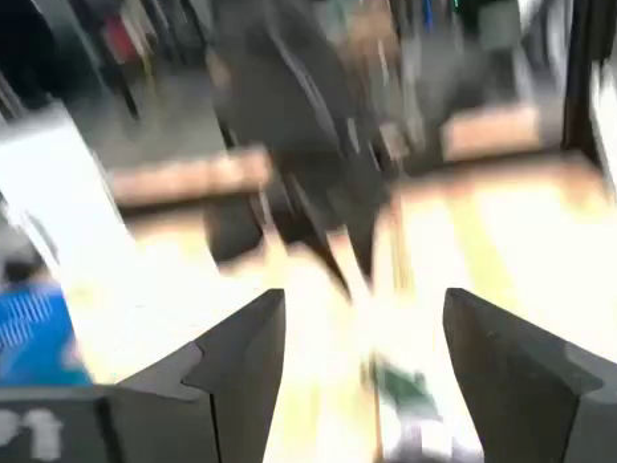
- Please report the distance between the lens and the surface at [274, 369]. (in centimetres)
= 9.2
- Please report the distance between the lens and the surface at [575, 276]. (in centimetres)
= 37.5
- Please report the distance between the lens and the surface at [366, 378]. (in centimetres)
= 33.7
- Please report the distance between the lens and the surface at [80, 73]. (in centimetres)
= 431.5
